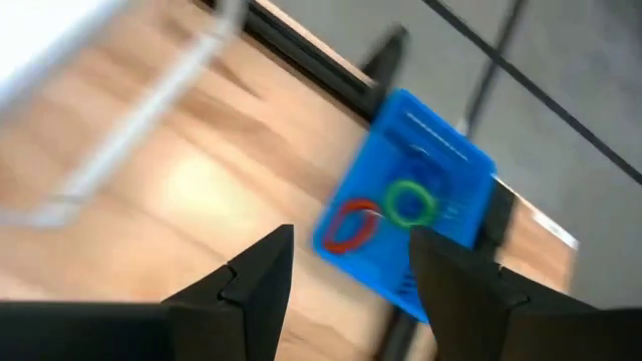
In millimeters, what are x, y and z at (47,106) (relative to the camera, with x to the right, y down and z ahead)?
(-193, -54, 228)

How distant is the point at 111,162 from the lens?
9.19 inches

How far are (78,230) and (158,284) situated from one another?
0.211 feet

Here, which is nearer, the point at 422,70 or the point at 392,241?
the point at 392,241

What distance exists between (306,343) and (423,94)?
56.50 inches

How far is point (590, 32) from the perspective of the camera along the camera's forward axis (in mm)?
2093

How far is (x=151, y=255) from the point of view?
23.1 cm

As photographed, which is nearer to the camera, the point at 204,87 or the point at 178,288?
the point at 178,288

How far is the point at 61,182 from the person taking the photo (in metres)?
0.22

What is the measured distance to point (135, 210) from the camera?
23.4 cm

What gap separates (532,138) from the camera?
1.68m

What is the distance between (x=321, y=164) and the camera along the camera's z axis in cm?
29.5

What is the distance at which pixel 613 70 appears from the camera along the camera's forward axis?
6.847 ft

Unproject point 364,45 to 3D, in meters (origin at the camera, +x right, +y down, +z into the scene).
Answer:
(0.190, -0.613, 1.449)

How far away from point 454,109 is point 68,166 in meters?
1.58

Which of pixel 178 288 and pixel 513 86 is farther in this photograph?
pixel 513 86

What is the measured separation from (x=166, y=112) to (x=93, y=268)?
123 millimetres
